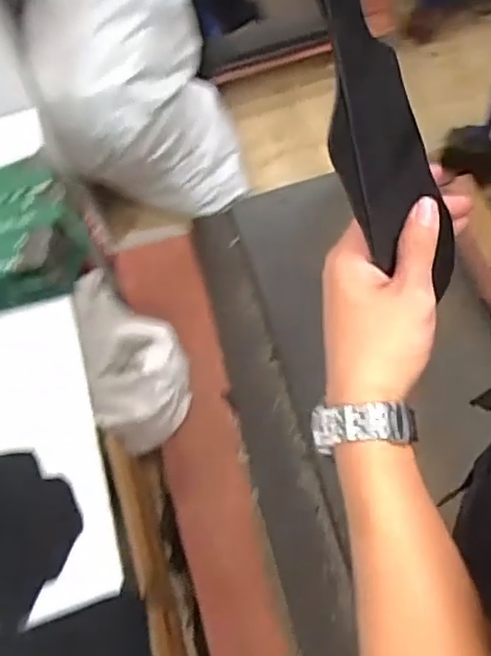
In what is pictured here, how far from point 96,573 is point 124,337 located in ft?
2.07

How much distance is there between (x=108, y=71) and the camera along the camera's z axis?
1.35 meters

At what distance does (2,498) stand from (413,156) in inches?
28.55

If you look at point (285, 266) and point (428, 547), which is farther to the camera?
point (285, 266)

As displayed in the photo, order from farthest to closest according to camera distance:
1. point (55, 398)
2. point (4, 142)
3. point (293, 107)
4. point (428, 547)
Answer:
point (293, 107)
point (4, 142)
point (55, 398)
point (428, 547)

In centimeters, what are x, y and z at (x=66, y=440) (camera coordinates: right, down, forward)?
(-23.7, 14.8, 89.8)

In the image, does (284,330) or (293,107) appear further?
(293,107)

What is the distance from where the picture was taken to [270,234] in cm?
159.9

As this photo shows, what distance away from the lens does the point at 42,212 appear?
0.93m

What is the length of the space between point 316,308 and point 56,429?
0.83m

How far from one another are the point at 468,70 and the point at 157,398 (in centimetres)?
165.6

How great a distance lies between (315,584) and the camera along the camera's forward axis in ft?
4.62

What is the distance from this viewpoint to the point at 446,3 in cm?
207.8

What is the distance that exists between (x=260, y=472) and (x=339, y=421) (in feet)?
3.77

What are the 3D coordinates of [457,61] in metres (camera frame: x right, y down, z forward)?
(0.742, -0.934, 2.225)

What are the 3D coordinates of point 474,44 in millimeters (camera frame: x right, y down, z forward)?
(790, -976, 2181)

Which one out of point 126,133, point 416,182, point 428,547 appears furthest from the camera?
point 126,133

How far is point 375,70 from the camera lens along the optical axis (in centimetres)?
31.7

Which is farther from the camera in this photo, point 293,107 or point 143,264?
point 293,107

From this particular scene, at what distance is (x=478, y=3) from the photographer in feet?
6.87

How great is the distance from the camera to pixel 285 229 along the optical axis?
1.61 meters

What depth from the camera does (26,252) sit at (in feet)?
2.97

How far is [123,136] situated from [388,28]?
42.55 inches
